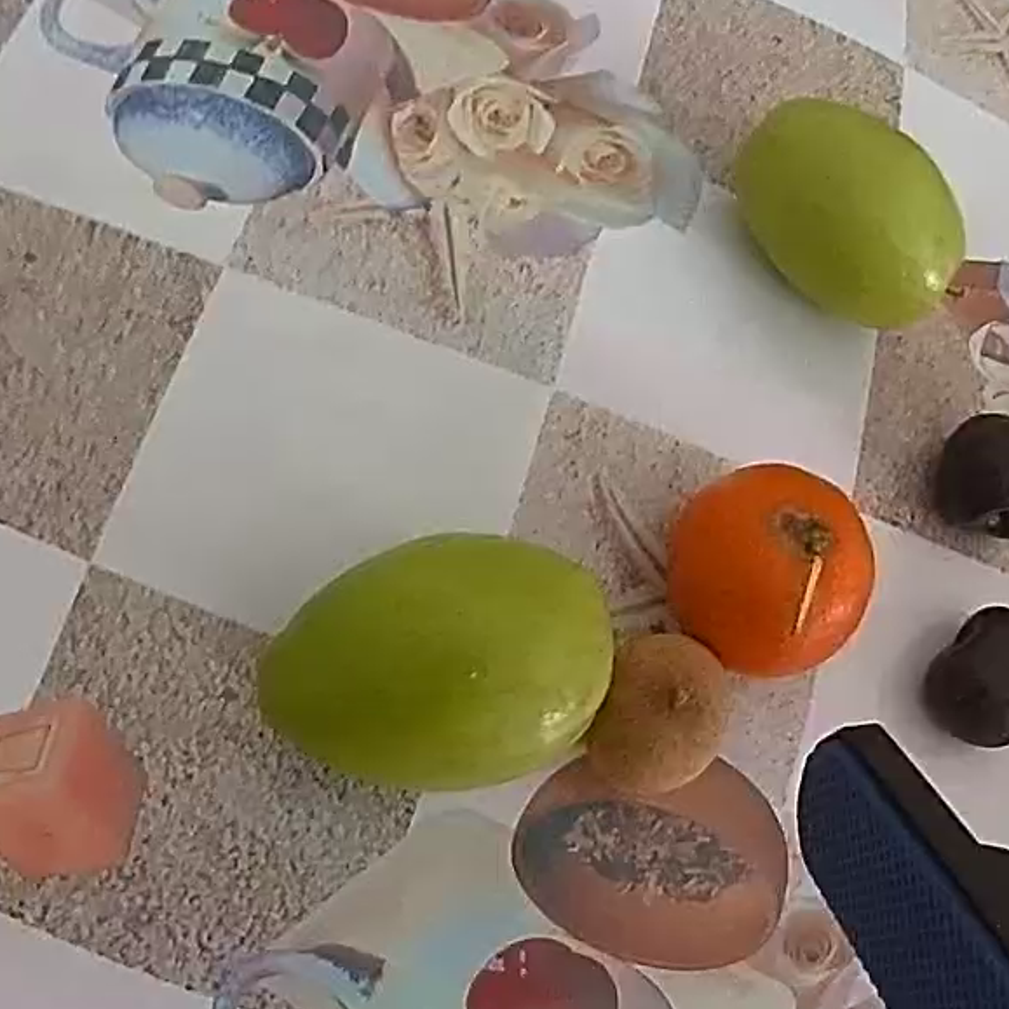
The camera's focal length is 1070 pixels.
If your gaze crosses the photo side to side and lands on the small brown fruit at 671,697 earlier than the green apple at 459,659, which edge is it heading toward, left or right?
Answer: Left
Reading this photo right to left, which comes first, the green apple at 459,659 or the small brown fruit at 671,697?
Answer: The small brown fruit
